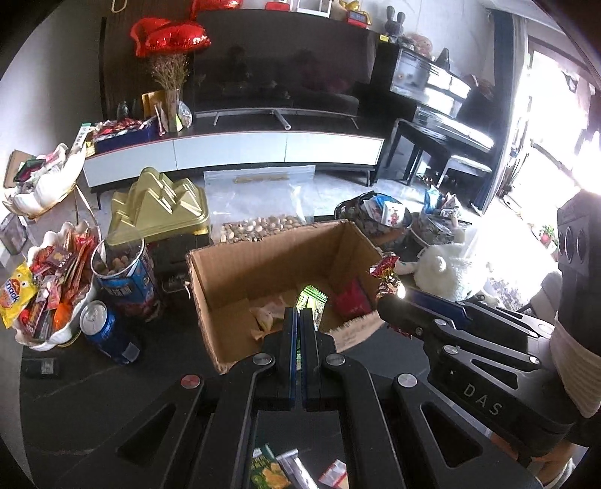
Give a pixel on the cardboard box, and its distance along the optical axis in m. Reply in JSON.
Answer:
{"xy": [222, 271], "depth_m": 0.303}

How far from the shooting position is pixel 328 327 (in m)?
0.366

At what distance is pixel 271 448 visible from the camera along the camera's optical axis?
0.235 metres

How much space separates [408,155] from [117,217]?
2053 millimetres

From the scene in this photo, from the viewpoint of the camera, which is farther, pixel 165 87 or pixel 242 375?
pixel 165 87

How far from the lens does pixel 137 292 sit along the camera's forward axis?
27.5 centimetres

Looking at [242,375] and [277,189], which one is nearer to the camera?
[242,375]

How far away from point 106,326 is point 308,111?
1.613 m

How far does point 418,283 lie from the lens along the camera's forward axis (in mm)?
454

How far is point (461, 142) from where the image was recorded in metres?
1.357

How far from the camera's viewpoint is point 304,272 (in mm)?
392

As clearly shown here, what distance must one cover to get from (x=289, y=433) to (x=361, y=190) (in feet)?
5.038

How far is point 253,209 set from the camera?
429 mm

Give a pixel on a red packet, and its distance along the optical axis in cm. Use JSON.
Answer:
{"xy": [351, 300], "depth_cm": 34.9}

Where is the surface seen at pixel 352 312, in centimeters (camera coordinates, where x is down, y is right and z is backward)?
(8.8, 8.5, -34.7)

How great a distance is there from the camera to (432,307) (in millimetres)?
135

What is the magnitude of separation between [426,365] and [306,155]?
1272mm

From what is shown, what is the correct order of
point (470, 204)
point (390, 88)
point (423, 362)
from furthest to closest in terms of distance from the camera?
point (470, 204)
point (390, 88)
point (423, 362)

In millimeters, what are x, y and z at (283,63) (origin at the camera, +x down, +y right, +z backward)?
(-1181, -89, -1054)
